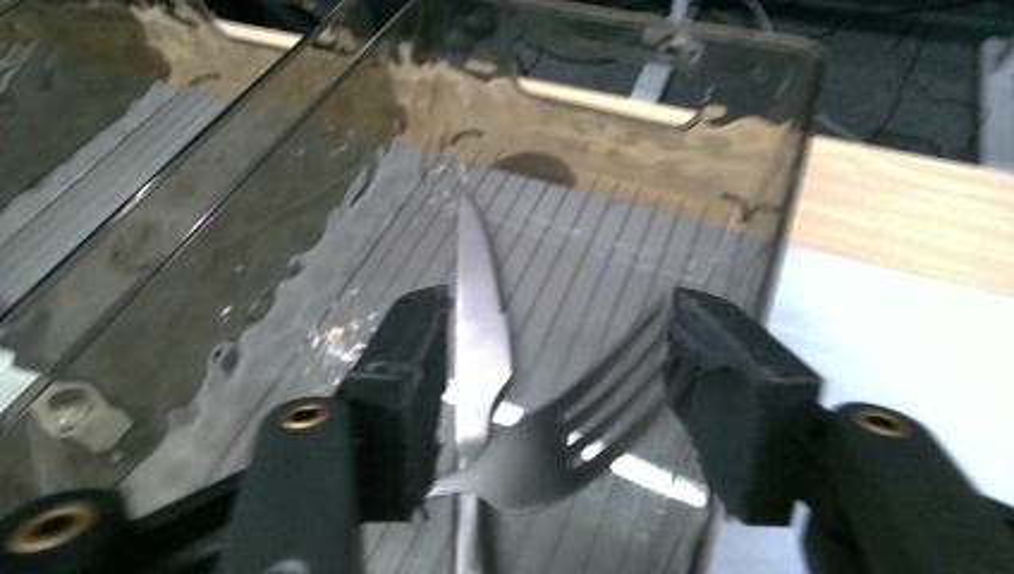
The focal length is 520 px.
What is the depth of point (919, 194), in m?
0.24
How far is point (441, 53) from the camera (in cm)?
23.2
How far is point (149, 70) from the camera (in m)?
0.30
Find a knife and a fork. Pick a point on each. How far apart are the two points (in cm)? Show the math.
Knife: at (479, 316), depth: about 20.7 cm
Fork: at (546, 455), depth: about 17.8 cm
Difference in the image plane: about 5.2 cm
Depth difference = 20.7 - 17.8 = 2.9 cm
Straight-line distance = sqrt(difference in the image plane^2 + depth difference^2) = sqrt(5.2^2 + 2.9^2) = 6.0 cm
